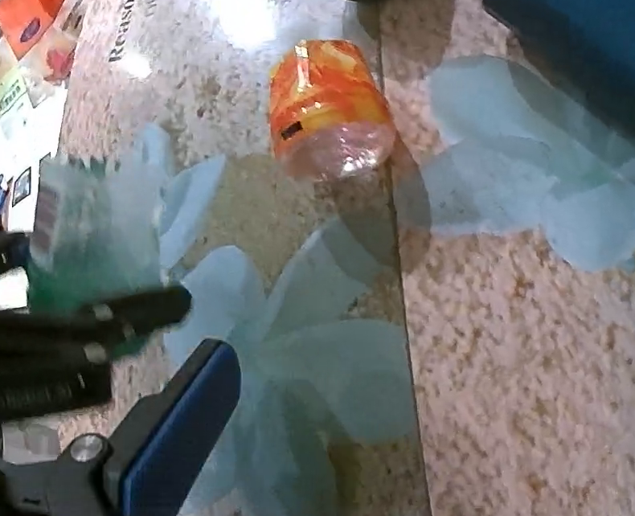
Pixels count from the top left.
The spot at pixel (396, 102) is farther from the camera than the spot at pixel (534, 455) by 2.1 inches.
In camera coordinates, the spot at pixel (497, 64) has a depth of 9.9 inches.
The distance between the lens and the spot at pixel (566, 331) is 8.8 inches.
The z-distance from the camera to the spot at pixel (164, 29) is 14.7 inches.
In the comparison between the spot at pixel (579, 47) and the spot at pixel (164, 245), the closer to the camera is the spot at pixel (579, 47).
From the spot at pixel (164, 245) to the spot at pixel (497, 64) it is 9.7 inches.
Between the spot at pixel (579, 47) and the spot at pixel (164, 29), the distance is 12.9 inches.
